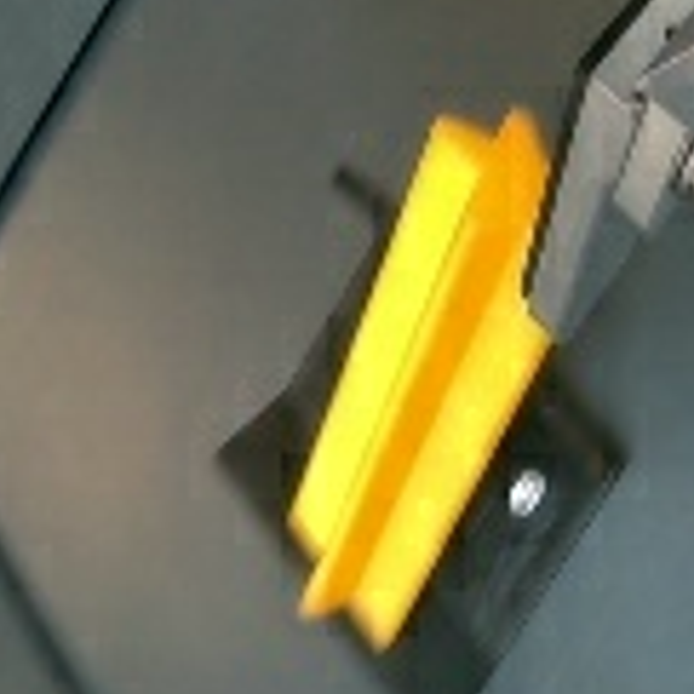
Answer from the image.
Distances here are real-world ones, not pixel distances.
The direct distance between point 312,43 and point 582,43 works out to 5 inches.
The vector from point 111,564 to point 599,243 has a length of 14 inches.
Seen from the camera, point 111,564 lies at a depth of 17 inches.
The camera sees point 582,43 at a depth of 14 inches.
Of point 392,226 and point 151,209, the one sitting further away is point 151,209.
The scene depth at point 312,43 is 16 inches.
